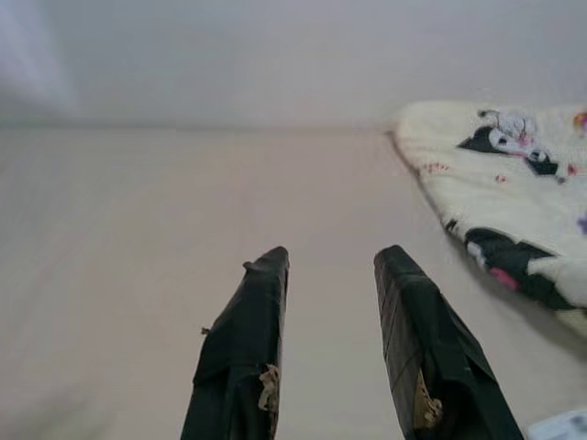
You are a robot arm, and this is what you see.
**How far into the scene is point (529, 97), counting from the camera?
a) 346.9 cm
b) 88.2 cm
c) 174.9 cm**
b

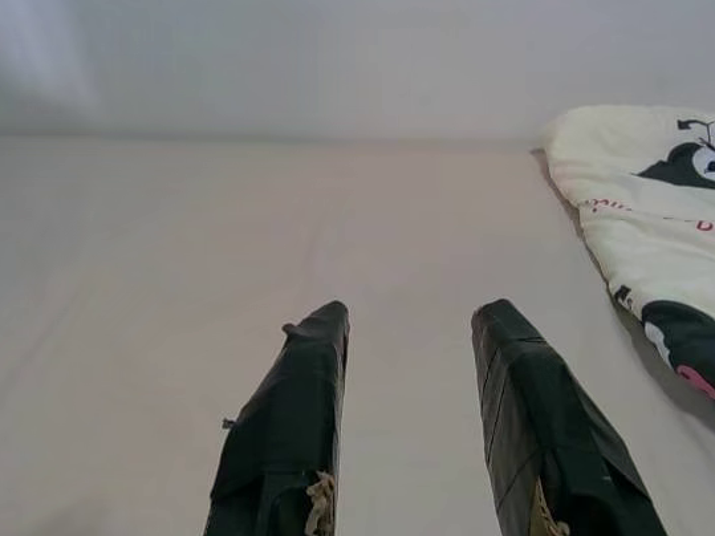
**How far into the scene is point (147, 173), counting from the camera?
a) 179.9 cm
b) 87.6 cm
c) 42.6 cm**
b

